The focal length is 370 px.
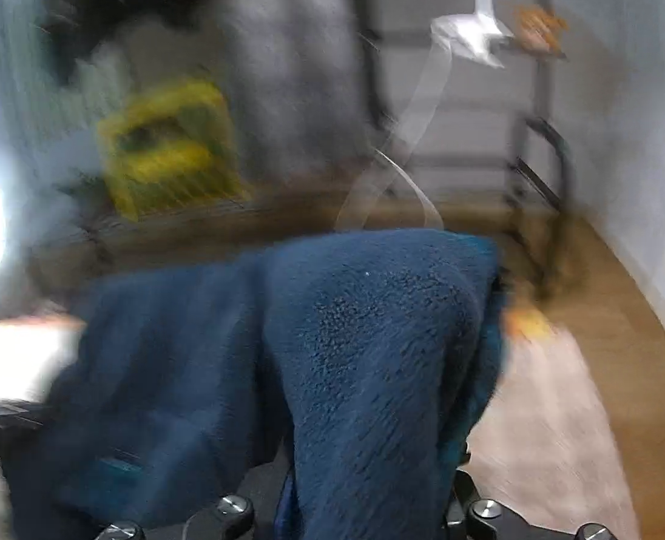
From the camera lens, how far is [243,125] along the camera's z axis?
0.589m

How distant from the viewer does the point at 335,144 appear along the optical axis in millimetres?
671

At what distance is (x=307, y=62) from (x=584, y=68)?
96.6 cm

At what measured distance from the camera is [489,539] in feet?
0.194

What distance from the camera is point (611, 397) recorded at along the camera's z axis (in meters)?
0.559

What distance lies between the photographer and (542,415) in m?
0.219

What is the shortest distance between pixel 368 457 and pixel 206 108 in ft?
2.661

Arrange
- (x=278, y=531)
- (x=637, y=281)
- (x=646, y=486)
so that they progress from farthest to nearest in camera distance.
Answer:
(x=637, y=281) → (x=646, y=486) → (x=278, y=531)

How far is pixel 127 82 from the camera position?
0.778 metres

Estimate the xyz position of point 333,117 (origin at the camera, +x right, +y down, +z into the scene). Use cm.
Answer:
(-0.1, -28.1, 64.7)

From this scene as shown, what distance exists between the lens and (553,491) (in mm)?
171

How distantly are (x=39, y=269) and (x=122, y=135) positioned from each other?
650 mm

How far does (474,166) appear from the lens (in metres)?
0.922

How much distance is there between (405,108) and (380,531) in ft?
4.045

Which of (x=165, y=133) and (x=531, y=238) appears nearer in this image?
(x=165, y=133)

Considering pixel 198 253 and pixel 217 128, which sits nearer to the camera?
pixel 217 128

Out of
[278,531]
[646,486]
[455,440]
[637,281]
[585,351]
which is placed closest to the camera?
[278,531]

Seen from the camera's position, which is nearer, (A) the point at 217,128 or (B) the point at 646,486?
(B) the point at 646,486

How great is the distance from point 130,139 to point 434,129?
88.7 centimetres

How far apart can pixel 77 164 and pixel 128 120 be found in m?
0.401

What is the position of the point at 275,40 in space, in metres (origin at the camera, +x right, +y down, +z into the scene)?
(-0.095, -0.383, 0.530)

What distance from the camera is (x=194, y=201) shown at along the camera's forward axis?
0.843 m

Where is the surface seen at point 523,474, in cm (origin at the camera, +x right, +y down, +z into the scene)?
(12.0, 12.3, 18.6)
